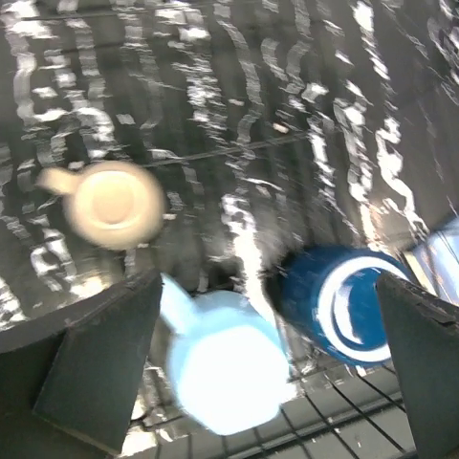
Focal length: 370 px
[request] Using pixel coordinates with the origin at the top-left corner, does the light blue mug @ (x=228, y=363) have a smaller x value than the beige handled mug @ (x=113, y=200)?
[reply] no
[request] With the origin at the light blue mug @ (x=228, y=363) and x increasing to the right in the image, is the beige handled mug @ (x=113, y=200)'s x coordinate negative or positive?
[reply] negative
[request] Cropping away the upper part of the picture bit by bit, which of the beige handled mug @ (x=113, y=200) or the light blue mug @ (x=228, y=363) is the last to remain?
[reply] the light blue mug
